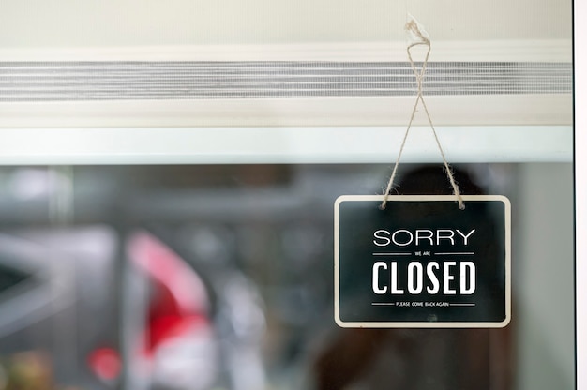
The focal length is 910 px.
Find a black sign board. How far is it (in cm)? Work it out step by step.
Position in the image: (421, 262)
Opposite edges: (335, 262), (509, 262)
Span in pixels = 509 − 335 = 174 px
True span ≈ 23.0 cm
Distance from the camera = focal length × true span ÷ span in pixels = 910 × 23.0 ÷ 174 = 120.3 cm
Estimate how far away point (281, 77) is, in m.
1.194
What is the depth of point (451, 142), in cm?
119.0
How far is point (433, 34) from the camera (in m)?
1.188
